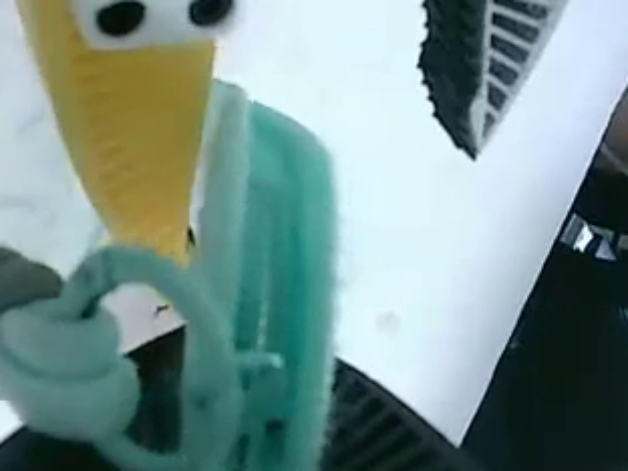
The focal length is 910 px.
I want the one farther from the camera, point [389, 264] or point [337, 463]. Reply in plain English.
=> Measured from the camera, the farther of point [389, 264] and point [337, 463] is point [389, 264].
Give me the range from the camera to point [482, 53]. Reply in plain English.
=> The z-distance from the camera to point [482, 53] is 0.137 m.
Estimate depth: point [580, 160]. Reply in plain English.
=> Along the camera's viewing axis, point [580, 160] is 0.581 m out.
